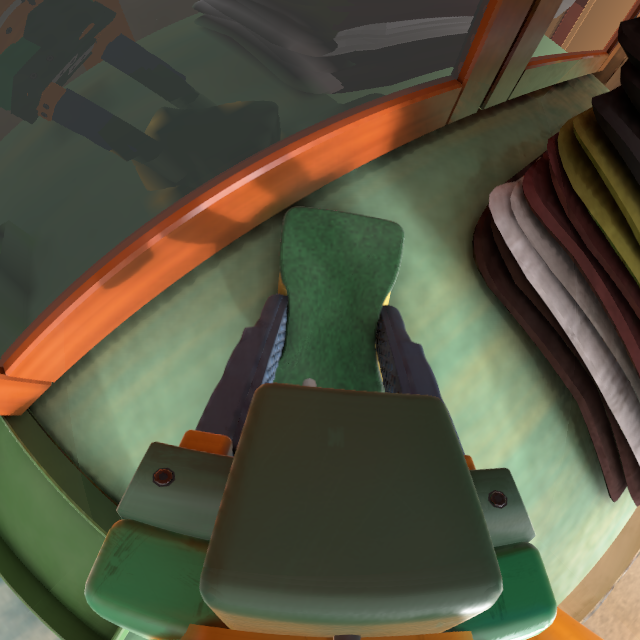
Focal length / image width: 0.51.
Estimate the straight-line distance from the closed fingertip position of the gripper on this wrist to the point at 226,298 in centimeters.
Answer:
6.9

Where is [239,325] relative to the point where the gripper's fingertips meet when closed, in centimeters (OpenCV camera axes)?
(-5.4, 0.6, 2.1)

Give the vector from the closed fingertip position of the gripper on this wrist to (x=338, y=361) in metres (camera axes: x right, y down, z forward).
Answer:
(0.002, 0.022, -0.019)

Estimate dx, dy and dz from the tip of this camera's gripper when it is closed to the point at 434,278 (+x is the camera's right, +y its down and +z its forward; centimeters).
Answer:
(6.7, -2.4, 3.1)

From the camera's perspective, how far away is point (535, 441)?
0.176 m

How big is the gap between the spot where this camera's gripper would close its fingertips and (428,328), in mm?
65

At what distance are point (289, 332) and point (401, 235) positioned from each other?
7.6 cm

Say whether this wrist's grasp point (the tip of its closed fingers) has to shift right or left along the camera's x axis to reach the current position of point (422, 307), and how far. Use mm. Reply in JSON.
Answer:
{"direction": "right", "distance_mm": 57}

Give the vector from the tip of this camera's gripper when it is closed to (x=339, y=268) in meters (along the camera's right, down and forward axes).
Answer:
(0.003, -0.022, -0.010)

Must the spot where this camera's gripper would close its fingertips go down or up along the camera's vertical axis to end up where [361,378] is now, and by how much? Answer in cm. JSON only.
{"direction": "down", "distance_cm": 3.0}

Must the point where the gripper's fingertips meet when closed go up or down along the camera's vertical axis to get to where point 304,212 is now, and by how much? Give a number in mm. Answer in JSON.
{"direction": "up", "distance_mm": 53}

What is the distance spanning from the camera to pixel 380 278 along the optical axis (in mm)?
157

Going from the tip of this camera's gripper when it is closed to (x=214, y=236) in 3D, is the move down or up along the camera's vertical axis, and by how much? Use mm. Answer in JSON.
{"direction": "up", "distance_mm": 41}

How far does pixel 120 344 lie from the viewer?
184mm

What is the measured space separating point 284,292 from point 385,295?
5.2cm

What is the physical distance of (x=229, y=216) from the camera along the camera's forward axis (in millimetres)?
157

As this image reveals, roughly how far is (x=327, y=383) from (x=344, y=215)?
0.086 m

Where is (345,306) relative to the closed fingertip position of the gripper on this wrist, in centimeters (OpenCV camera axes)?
(0.6, -0.3, -1.4)

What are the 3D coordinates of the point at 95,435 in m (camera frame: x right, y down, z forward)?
(-0.148, 0.076, 0.170)

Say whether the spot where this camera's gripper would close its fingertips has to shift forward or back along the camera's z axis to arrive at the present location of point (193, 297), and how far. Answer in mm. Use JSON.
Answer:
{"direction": "forward", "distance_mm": 24}
